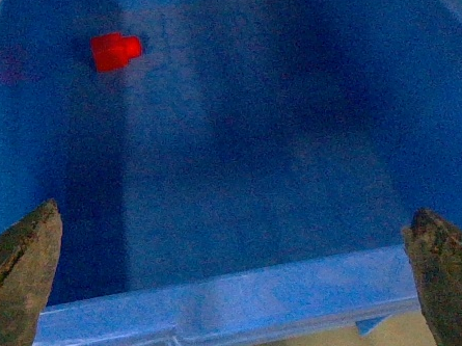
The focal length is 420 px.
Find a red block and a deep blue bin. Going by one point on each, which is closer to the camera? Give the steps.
Red block: pixel (114, 52), depth ≈ 50.0 cm
Deep blue bin: pixel (271, 300), depth ≈ 16.4 cm
Comparison: 16.4 < 50.0
Closer to the camera: deep blue bin
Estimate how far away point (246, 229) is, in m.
0.367
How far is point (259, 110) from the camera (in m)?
0.458
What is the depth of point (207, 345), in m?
0.160
